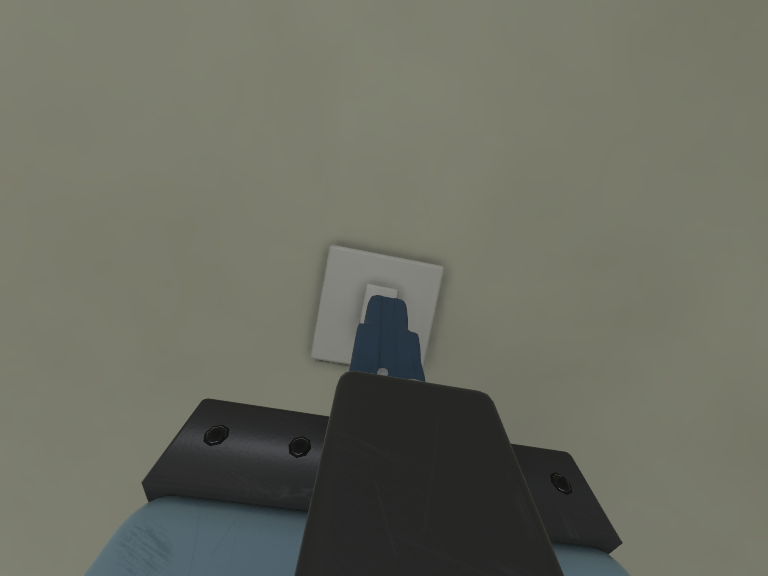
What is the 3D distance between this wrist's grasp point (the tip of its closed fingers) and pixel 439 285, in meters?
0.066

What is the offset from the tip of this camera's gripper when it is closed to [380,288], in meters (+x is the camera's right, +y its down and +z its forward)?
(-0.002, -0.016, 0.041)

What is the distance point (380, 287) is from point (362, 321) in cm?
2.7

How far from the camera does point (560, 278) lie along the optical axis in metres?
0.220

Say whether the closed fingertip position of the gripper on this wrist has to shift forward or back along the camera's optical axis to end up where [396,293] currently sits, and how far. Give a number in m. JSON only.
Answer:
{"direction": "forward", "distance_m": 0.042}

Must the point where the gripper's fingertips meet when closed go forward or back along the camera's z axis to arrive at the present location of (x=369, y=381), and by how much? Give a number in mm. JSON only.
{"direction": "back", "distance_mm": 105}

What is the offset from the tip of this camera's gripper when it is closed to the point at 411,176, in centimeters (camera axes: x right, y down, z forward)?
(2.0, -9.9, 4.8)

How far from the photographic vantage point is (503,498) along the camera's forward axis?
38 mm

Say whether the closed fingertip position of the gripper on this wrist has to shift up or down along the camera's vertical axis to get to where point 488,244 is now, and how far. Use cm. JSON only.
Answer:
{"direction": "up", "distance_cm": 5.0}

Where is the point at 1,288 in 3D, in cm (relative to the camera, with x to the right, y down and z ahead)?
(-26.9, 0.0, 19.6)

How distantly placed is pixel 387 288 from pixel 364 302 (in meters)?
0.019

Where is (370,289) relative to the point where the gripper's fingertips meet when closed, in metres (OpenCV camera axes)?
(-0.009, -0.016, 0.041)

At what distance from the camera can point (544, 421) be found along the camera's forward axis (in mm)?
231

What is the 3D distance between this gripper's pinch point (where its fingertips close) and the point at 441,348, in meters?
0.083

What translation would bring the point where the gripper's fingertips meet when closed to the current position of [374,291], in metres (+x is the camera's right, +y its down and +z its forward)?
(-0.007, -0.014, 0.041)

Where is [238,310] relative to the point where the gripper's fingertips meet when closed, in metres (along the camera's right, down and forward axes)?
(-0.108, 0.000, 0.050)

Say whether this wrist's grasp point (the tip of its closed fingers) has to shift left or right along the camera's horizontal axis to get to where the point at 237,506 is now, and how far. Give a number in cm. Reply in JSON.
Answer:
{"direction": "left", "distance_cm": 2.6}

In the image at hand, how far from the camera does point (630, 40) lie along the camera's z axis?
20.6 cm

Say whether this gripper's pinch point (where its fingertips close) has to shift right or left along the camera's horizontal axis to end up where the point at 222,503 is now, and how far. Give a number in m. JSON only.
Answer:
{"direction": "left", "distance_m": 0.029}
